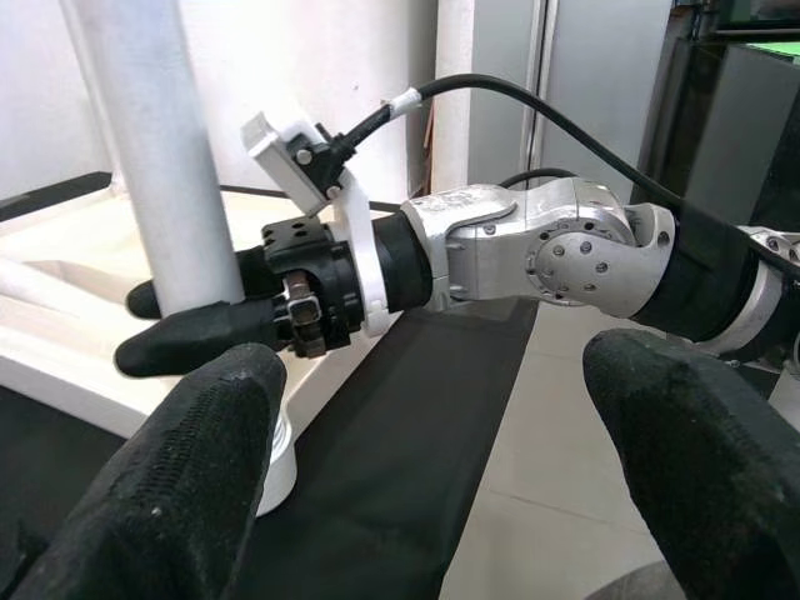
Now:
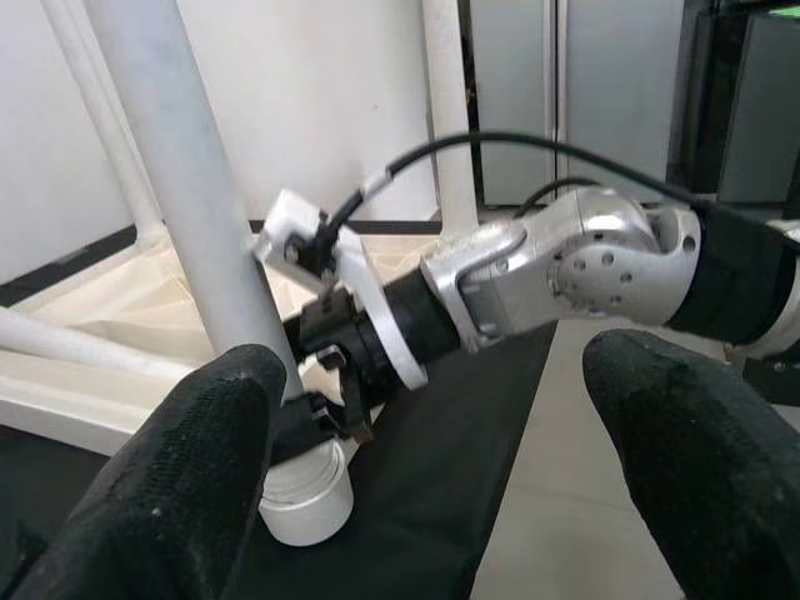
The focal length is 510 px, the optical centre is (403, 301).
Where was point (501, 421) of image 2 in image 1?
[478, 412]
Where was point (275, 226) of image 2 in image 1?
moved
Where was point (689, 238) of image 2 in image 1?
moved
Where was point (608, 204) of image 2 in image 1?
moved
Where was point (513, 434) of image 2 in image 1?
[489, 426]
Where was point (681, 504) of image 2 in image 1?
on the gripper
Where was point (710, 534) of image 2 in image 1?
on the gripper
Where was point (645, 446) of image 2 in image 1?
on the gripper
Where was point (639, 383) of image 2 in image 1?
on the gripper
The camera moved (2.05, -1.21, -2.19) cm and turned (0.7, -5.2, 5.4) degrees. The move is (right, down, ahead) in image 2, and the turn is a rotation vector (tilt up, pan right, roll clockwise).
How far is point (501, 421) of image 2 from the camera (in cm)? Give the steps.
In image 1: (478, 412)
Lens distortion: small
With the camera's turn undone = (478, 412) rotated by (-0.7, 5.2, -5.4) degrees = (537, 411)
Disparity in x = 537 − 501 = 36 px
Pixels from centre = 537 − 403 = 134 px
Depth = (focal length × move right − pixels from centre × move ahead) ÷ disparity = (510 × 2.05 − 134 × (-2.19)) ÷ 36 = (1045.5 − (-293.46)) ÷ 36 = 1338.96 ÷ 36 = 37.2 cm
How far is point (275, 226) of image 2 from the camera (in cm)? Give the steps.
In image 1: it moved, so can't triangulate
Depth by eye ≈ 22.8 cm
